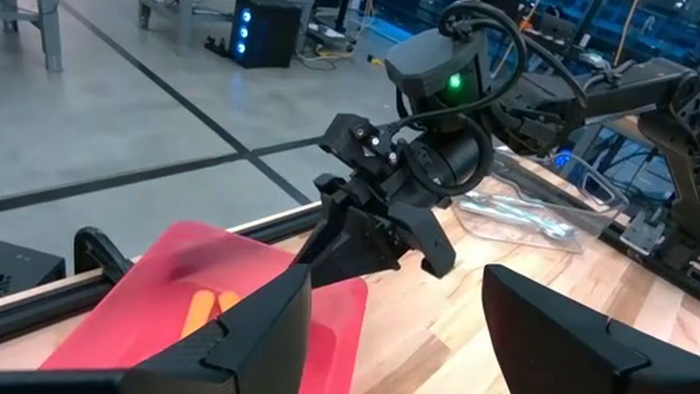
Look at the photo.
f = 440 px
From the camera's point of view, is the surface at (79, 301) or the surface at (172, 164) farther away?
the surface at (172, 164)
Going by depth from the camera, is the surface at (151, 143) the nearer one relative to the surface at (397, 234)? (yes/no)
no
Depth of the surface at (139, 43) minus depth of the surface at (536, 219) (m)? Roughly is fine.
2.4 m
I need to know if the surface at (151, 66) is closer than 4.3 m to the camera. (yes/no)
yes
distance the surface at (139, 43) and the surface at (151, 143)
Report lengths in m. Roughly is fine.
1.4 m
